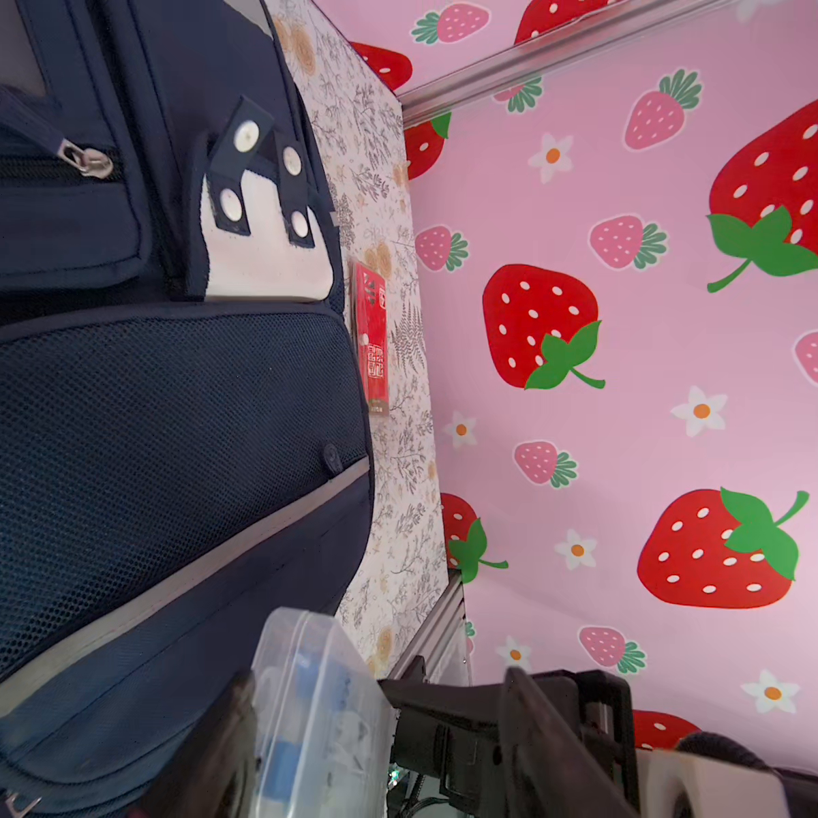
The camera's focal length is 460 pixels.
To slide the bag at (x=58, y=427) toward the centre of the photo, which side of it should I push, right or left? left
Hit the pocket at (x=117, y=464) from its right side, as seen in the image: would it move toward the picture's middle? no
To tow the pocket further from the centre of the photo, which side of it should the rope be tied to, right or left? left
